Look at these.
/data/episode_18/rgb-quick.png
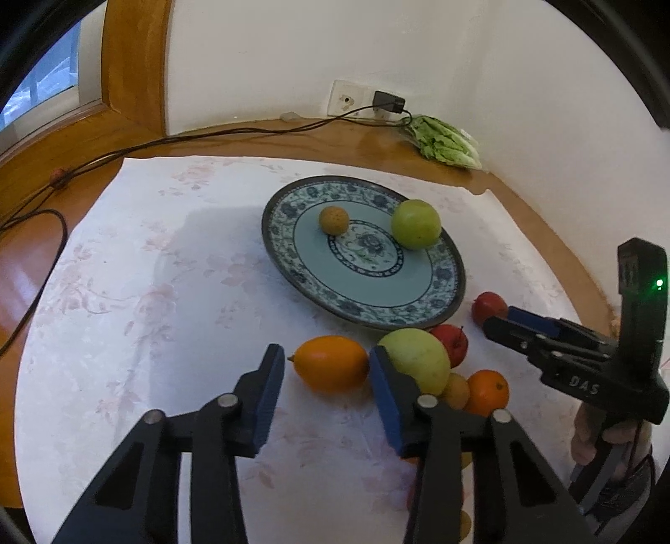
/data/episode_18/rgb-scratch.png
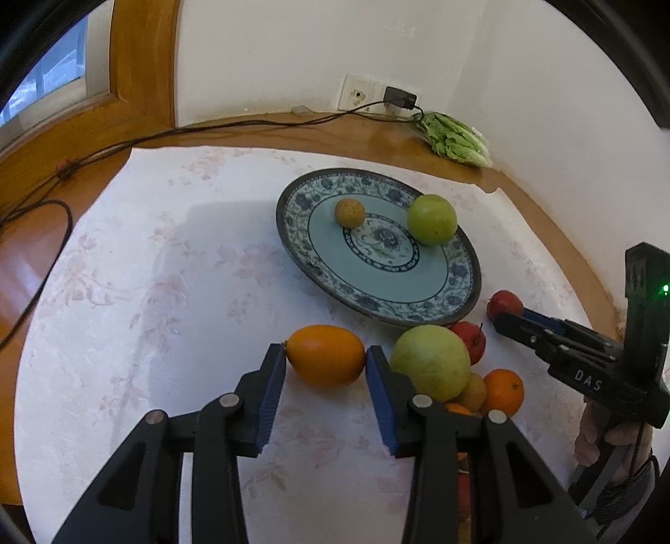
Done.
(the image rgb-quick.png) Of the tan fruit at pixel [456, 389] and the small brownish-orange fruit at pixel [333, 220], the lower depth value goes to the tan fruit.
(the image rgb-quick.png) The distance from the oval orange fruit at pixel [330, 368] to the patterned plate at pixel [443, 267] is 15.0 centimetres.
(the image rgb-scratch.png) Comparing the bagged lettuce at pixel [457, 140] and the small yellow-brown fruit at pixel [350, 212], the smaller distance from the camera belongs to the small yellow-brown fruit.
